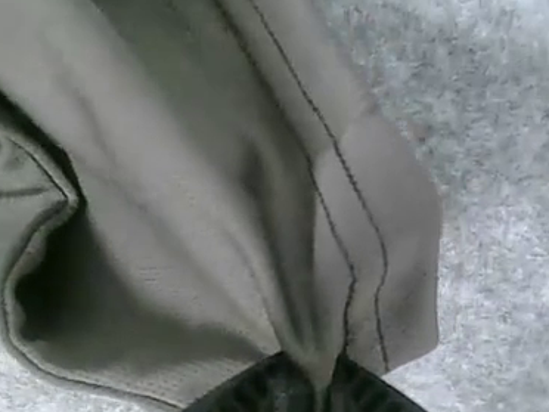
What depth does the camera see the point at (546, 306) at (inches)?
7.0 in
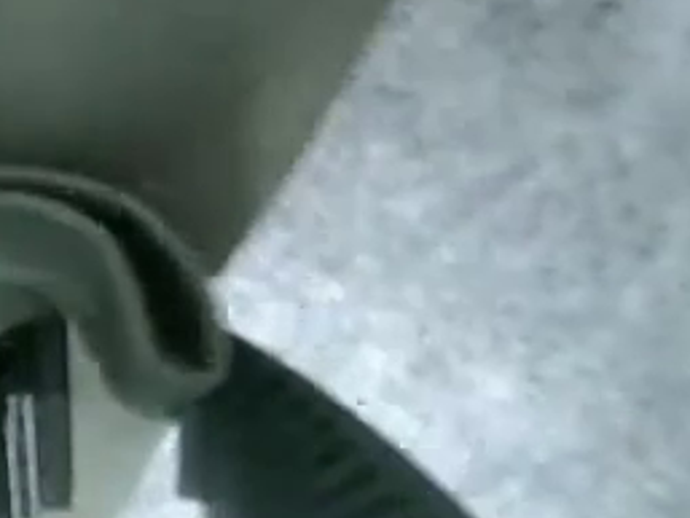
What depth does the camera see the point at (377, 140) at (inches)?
5.8 in
